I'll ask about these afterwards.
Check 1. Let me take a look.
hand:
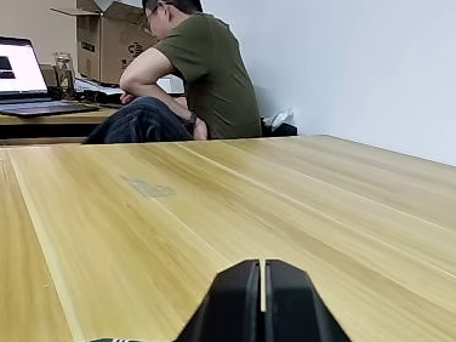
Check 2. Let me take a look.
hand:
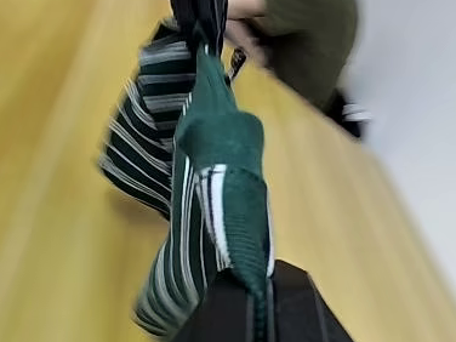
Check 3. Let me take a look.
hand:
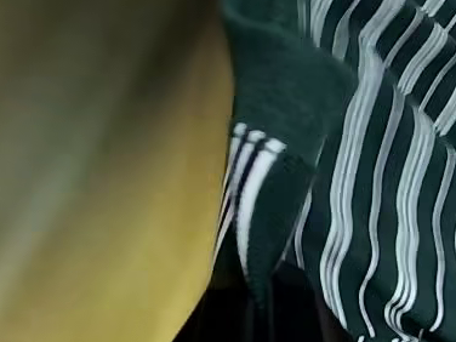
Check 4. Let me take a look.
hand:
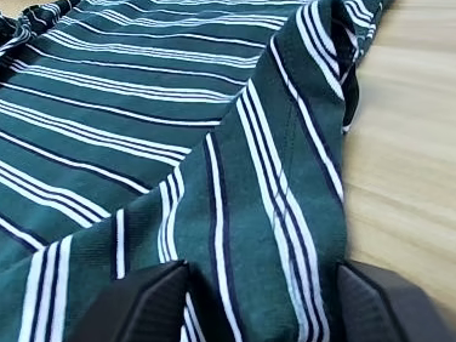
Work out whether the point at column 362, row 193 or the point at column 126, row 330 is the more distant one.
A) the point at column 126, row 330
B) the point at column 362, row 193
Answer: B
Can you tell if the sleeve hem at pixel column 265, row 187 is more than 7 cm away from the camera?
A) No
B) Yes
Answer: B
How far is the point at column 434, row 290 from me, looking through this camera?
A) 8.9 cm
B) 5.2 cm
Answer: A
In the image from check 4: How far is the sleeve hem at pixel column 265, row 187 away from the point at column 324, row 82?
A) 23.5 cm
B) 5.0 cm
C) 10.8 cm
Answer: B
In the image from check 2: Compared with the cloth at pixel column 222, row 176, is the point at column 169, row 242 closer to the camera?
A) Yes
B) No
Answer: B
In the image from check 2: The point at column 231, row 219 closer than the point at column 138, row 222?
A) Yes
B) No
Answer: A
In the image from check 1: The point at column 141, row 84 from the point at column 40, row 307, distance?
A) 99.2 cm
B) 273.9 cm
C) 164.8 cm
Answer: A
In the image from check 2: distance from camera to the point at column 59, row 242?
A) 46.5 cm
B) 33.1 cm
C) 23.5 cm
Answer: B
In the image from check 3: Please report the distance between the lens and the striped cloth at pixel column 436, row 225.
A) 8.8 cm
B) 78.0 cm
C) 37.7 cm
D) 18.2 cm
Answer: D
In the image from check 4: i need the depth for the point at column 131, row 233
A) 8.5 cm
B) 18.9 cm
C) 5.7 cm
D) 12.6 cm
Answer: D
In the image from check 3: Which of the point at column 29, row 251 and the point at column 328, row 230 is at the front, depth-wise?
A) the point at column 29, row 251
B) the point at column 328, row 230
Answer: A
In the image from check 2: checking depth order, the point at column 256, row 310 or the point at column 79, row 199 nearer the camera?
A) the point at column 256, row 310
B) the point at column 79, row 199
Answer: A
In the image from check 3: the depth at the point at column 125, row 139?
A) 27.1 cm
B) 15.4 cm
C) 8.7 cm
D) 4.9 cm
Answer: B
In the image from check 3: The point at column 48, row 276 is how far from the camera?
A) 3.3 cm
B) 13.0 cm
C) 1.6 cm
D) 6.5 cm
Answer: B
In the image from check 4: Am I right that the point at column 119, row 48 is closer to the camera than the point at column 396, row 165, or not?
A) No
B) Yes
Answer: A
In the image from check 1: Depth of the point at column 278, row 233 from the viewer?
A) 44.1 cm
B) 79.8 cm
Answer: A
